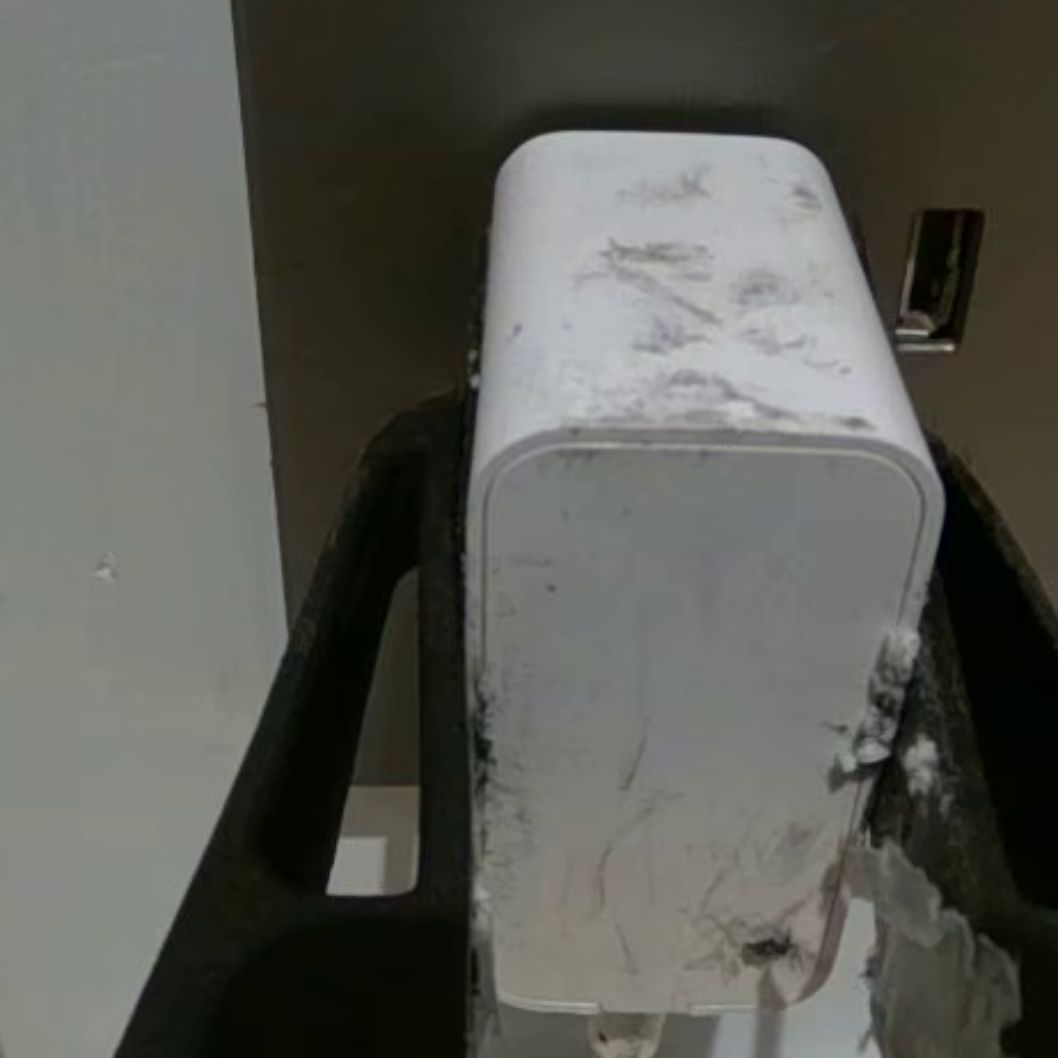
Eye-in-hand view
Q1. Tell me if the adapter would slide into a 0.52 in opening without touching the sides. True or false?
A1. False.

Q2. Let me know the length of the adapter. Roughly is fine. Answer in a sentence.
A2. I'd say 3 in.

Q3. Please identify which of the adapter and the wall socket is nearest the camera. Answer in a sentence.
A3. The adapter is nearer the lens.

